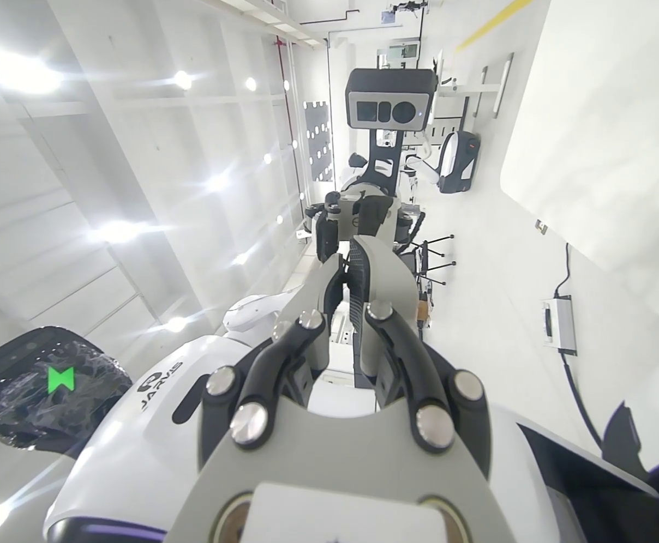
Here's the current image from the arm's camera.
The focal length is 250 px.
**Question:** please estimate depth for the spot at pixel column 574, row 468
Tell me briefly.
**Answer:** 41.4 cm or so.

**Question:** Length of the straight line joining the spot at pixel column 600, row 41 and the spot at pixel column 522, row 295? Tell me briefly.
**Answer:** Just about 167.8 cm.

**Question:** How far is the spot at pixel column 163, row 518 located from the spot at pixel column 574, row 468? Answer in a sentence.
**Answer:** That's roughly 61.6 cm.

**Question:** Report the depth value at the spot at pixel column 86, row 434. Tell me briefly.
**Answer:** Roughly 46.8 cm from the viewpoint.

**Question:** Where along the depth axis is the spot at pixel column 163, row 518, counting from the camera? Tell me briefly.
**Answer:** Estimated at 31.5 cm.

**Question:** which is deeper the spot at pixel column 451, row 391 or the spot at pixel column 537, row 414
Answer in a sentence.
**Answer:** That would be the spot at pixel column 537, row 414.

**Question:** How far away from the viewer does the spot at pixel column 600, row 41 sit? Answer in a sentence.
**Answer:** That's 26.9 cm.

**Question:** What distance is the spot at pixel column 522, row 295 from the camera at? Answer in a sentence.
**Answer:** It's 157.1 cm away.

